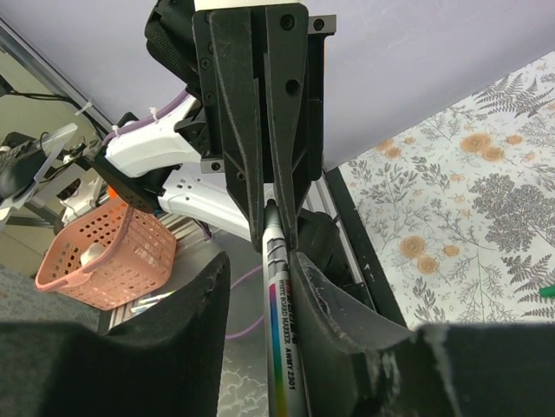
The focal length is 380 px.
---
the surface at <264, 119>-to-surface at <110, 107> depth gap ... 492 mm
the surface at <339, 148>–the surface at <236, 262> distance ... 331 mm
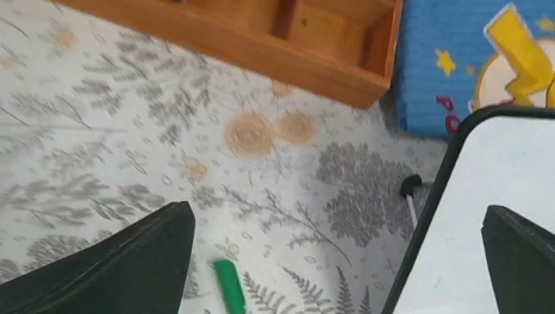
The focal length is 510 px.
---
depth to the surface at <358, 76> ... 410 mm
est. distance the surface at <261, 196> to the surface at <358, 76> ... 123 mm
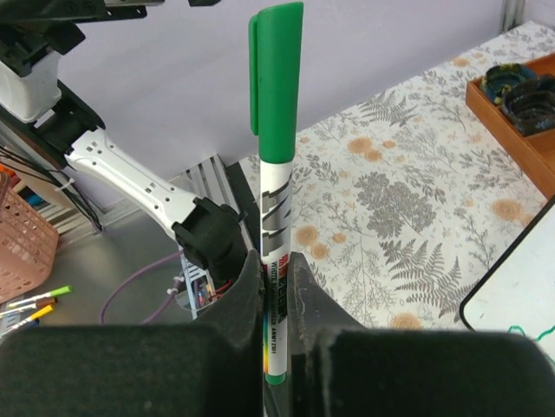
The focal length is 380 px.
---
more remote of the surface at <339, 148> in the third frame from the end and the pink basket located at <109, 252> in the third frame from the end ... the surface at <339, 148> in the third frame from the end
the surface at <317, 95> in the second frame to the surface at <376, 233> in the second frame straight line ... 130 mm
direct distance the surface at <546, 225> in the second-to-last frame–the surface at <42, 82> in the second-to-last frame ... 360 mm
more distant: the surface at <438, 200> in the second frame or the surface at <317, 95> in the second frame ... the surface at <317, 95> in the second frame
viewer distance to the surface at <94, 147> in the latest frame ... 521 mm
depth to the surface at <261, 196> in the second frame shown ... 402 mm
